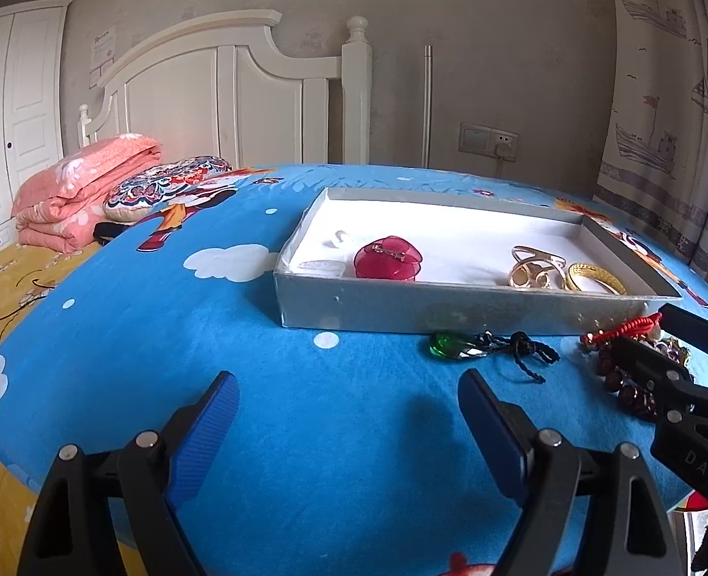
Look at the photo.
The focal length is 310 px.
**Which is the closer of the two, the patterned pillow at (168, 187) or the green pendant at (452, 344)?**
Of the patterned pillow at (168, 187) and the green pendant at (452, 344), the one in front from the camera's view is the green pendant.

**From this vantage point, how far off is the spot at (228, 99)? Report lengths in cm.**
The spot at (228, 99) has a depth from the camera of 85 centimetres.

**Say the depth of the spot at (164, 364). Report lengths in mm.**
In this image, the depth of the spot at (164, 364) is roughly 136 millimetres.

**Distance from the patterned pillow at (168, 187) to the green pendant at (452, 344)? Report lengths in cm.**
A straight line from the green pendant at (452, 344) to the patterned pillow at (168, 187) would be 70 centimetres long.

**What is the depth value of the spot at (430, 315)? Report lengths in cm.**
The camera sees the spot at (430, 315) at a depth of 16 centimetres.

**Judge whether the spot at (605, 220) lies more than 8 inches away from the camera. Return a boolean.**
True

